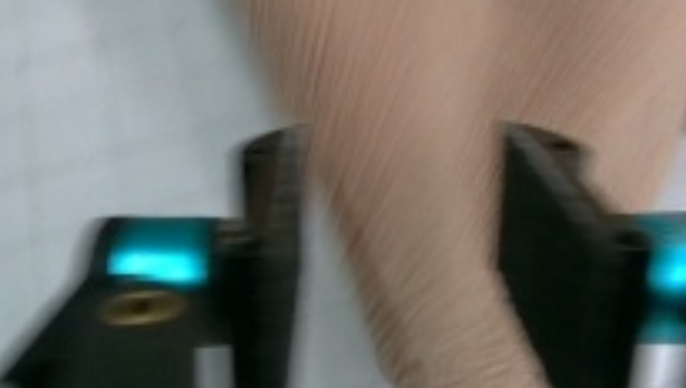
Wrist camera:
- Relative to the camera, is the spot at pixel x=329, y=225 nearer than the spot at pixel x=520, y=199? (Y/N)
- N
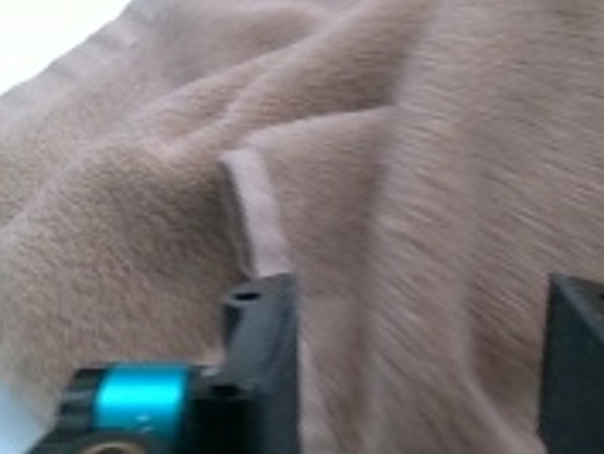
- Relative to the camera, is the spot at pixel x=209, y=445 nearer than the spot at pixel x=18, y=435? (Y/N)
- Y
